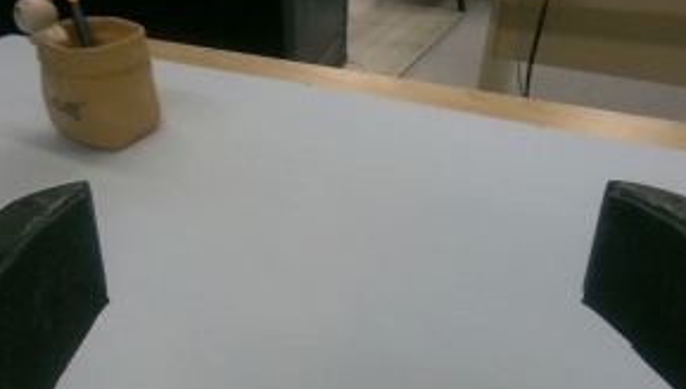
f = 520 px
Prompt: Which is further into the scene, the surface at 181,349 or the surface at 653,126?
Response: surface at 653,126

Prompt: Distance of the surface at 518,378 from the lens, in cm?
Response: 21.8

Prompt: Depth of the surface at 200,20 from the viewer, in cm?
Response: 145.5

